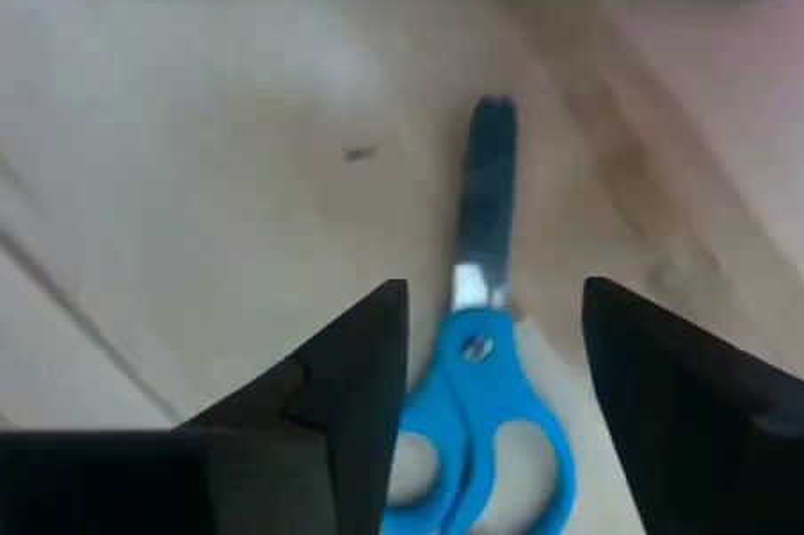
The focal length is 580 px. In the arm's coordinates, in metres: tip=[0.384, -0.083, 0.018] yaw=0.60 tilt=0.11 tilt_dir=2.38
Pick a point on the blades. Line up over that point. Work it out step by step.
Blades: pixel (491, 178)
Going straight down, the gripper lands at: (501, 267)
Gap right in the picture ~ -0.003 m
Gap up in the picture ~ 0.021 m
Picture right, in the arm's axes = (cos(yaw), sin(yaw)) = (cos(0.60), sin(0.60)) = (0.825, 0.565)
Picture up, in the arm's axes = (-sin(yaw), cos(yaw)) = (-0.565, 0.825)
Move = gap right * picture right + gap up * picture up = -0.003 * (0.825, 0.565) + 0.021 * (-0.565, 0.825) = (-0.014, 0.016) m
New position = tip + move = (0.384, -0.083) + (-0.014, 0.016) = (0.370, -0.067) m
Distance to move = sqrt((-0.014)**2 + 0.016**2) = 0.021 m
Lined up before moving (within 0.02 m)? 0.021 >= 0.02, so no
